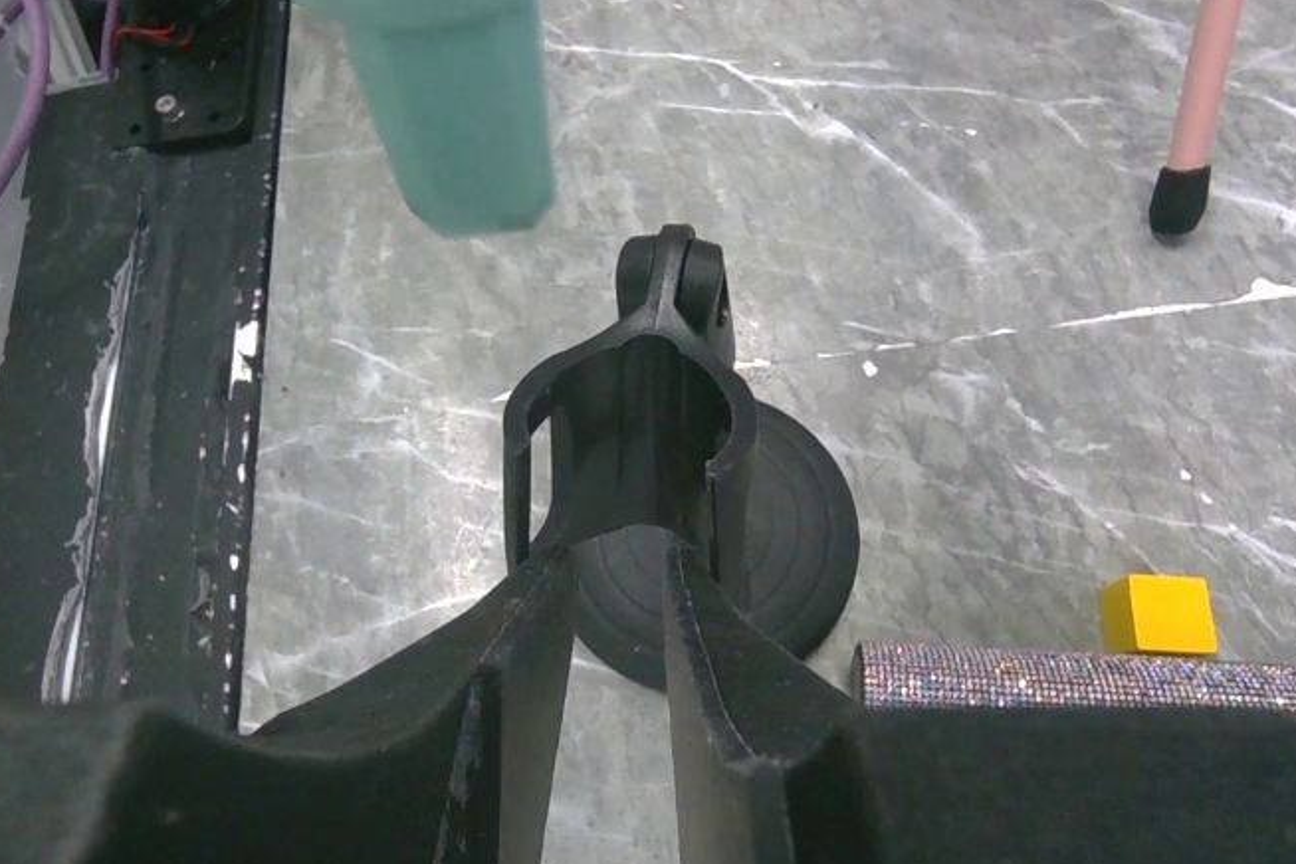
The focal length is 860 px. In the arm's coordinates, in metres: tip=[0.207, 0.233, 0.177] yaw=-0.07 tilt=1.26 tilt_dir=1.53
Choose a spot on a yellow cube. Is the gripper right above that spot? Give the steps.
Yellow cube: at (1156, 607)
Where the gripper would land: (674, 691)
Error right in the picture ≈ 0.160 m
Error up in the picture ≈ 0.021 m
Picture right, in the arm's axes = (cos(yaw), sin(yaw)) = (cos(-0.07), sin(-0.07)) = (0.998, -0.070)
Picture up, in the arm's axes = (-sin(yaw), cos(yaw)) = (0.070, 0.998)
Move = error right × picture right + error up × picture up = 0.160 × (0.998, -0.070) + 0.021 × (0.070, 0.998) = (0.161, 0.010) m
New position = tip + move = (0.207, 0.233) + (0.161, 0.010) = (0.368, 0.243) m
Length of the move = √(0.161² + 0.010²) = 0.161 m
Lined up (within 0.02 m)? 0.161 ≥ 0.02, so no
